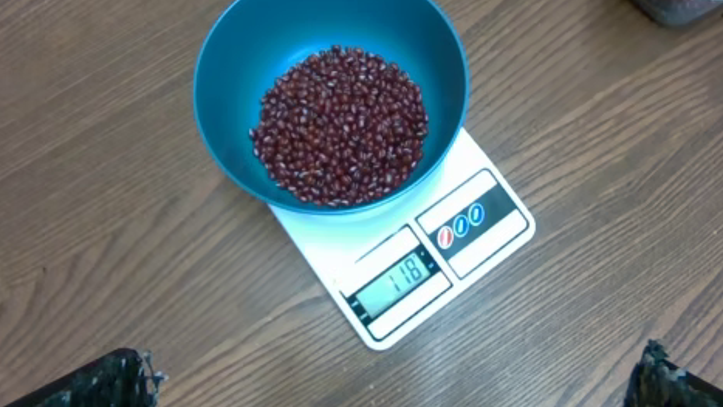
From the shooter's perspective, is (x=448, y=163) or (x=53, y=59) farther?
(x=53, y=59)

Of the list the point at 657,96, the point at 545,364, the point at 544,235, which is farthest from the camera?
the point at 657,96

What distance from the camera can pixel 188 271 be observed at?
383mm

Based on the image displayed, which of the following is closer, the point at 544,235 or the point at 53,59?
the point at 544,235

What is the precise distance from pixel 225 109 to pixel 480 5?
0.789ft

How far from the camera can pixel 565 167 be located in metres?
0.388

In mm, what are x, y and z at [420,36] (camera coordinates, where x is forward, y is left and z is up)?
(343, -41, 115)

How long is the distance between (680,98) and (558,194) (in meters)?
0.138

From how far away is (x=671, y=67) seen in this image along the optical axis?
40.5 cm

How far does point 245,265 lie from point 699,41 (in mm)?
421

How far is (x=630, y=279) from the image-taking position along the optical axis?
36.4 cm

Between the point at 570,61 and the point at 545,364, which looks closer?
the point at 545,364

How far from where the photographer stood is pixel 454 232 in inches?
14.23

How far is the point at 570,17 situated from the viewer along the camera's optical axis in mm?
422

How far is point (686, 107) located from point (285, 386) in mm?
384

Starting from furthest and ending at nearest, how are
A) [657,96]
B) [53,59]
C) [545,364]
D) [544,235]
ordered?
1. [53,59]
2. [657,96]
3. [544,235]
4. [545,364]

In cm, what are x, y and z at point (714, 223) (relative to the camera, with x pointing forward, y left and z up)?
(37.0, -27.4, -1.6)

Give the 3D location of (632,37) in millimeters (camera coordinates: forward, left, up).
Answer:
(414, -232, 142)

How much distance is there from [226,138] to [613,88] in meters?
0.310

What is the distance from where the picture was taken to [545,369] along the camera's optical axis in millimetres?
351

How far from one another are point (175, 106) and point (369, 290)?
0.221 meters

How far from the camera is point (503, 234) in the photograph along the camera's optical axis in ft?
1.188

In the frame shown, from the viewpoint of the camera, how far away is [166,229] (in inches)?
15.48
